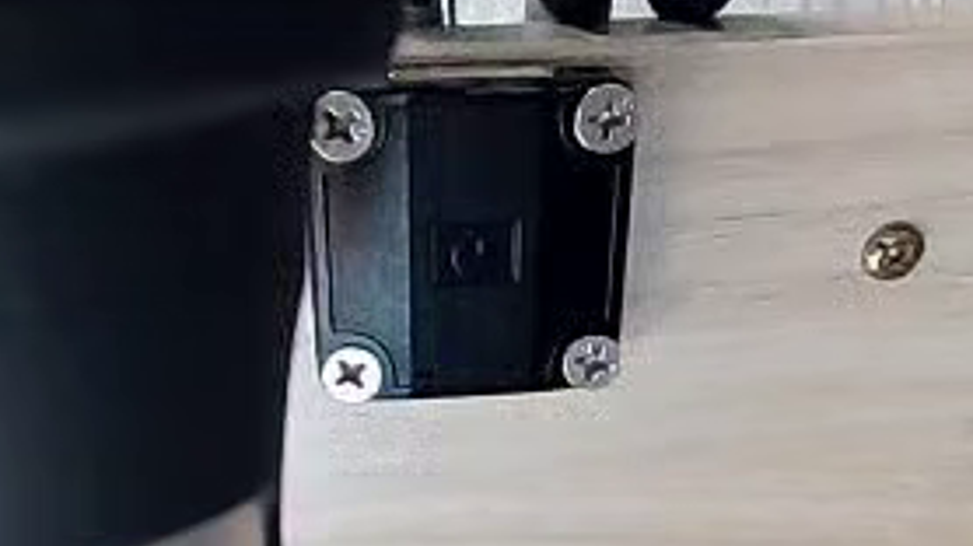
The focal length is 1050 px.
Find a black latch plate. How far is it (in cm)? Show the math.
Position in the image: (467, 246)
Edge pixels: (464, 82), (485, 393)
Size in the image = √((485 − 464)² + (393 − 82)²) = 312 px
Physical size ≈ 4.3 cm
Distance from the camera = focal length × physical size ÷ size in the image = 1050 × 4.3 ÷ 312 = 14.5 cm
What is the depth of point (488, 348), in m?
0.15
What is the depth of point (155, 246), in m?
0.05
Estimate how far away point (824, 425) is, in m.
0.19
